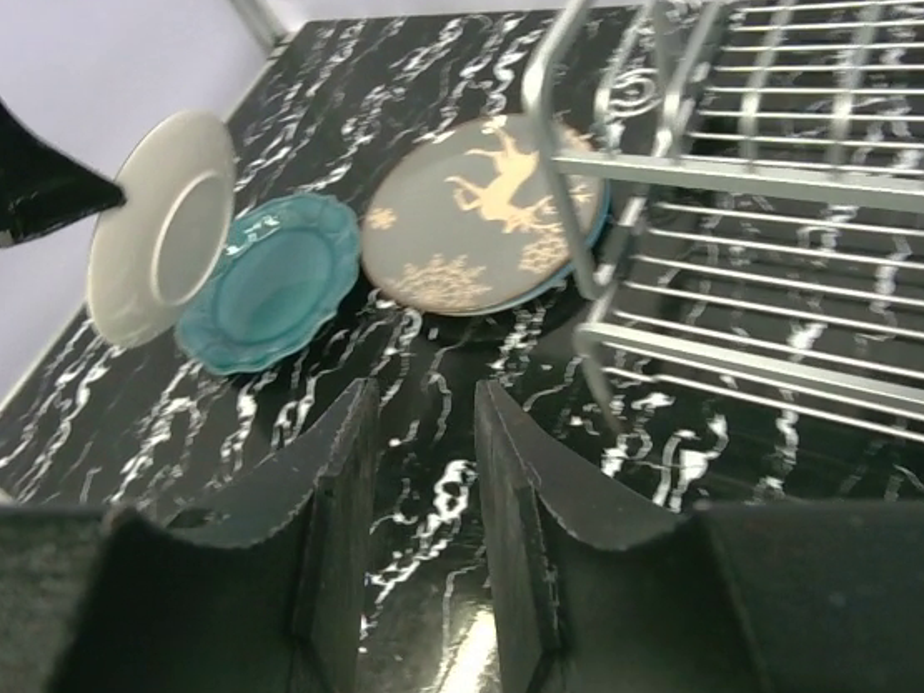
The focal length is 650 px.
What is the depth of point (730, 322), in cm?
44.2
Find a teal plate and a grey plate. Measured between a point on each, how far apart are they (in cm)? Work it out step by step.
Teal plate: pixel (283, 275), depth ≈ 63.8 cm
Grey plate: pixel (462, 222), depth ≈ 56.9 cm
Difference in the image plane ≈ 17.6 cm
Depth difference = 63.8 - 56.9 = 6.9 cm
Total distance = sqrt(difference in the image plane^2 + depth difference^2) = sqrt(17.6^2 + 6.9^2) = 18.9 cm
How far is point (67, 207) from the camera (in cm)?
39.1
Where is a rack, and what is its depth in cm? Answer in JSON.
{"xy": [786, 225], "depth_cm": 46.5}
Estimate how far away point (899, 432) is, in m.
0.365
